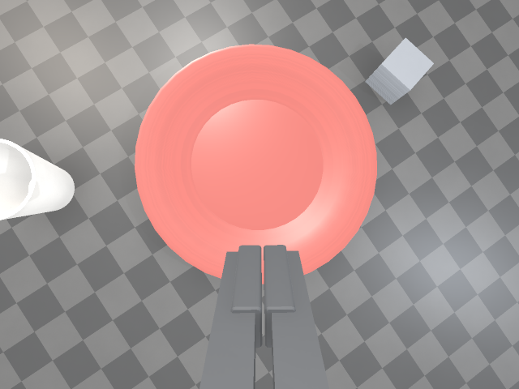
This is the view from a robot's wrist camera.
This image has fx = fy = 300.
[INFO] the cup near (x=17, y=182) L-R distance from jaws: left: 10 inches
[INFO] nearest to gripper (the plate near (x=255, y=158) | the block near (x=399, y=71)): the plate
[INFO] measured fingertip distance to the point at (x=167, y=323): 10 inches
